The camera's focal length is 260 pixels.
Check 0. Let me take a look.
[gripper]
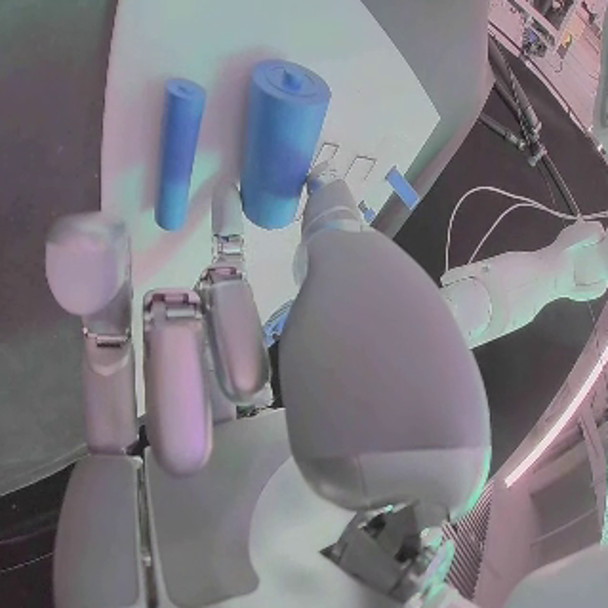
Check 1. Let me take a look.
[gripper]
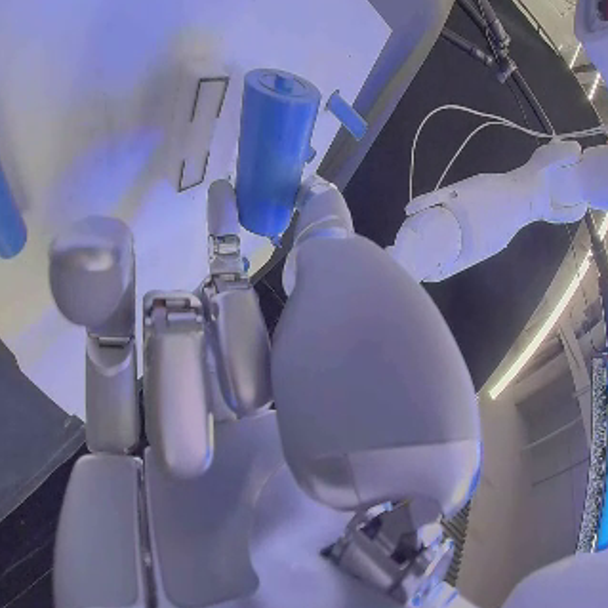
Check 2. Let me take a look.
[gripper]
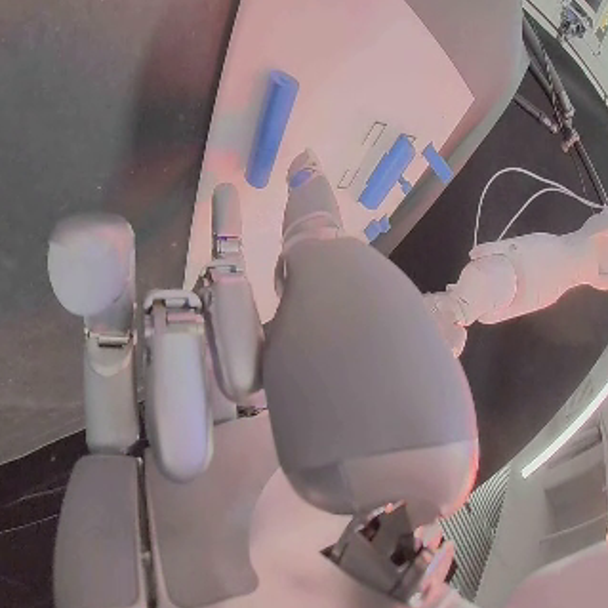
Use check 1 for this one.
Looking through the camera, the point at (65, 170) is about 6.5 centimeters away.
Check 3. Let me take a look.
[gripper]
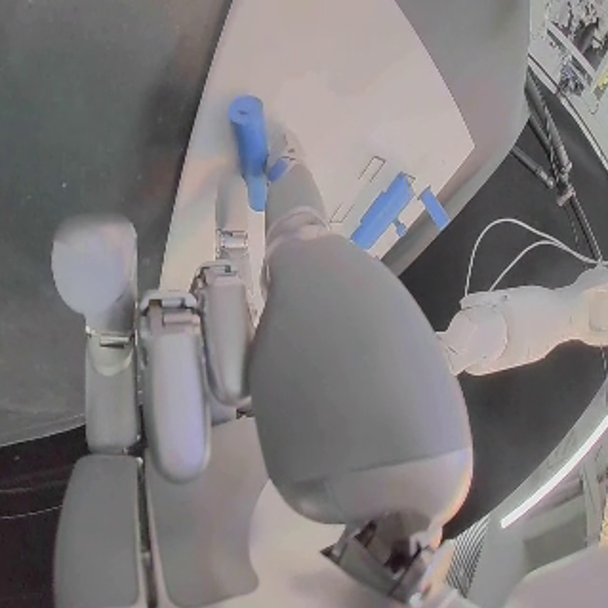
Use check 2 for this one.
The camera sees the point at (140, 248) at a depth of 12.9 centimeters.
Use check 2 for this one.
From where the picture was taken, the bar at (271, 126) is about 10.3 centimeters away.
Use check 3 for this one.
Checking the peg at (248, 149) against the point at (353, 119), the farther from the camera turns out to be the point at (353, 119).
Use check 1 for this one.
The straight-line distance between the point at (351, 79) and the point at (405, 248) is 19.9 centimeters.
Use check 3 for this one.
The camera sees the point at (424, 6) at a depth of 9.1 centimeters.
